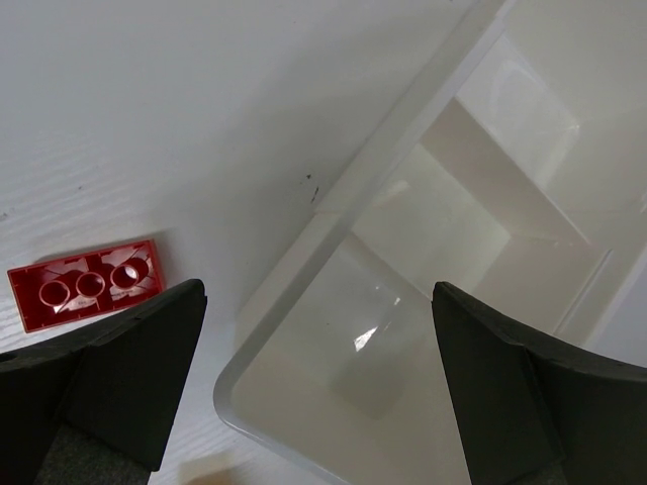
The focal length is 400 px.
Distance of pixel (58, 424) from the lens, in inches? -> approximately 3 inches
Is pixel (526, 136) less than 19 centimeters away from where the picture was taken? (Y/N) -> N
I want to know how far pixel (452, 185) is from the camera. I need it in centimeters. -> approximately 27 centimeters
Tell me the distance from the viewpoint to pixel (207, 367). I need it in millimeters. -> approximately 233 millimeters
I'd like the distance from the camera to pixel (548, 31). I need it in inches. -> approximately 10 inches
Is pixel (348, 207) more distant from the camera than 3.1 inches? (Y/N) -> Y
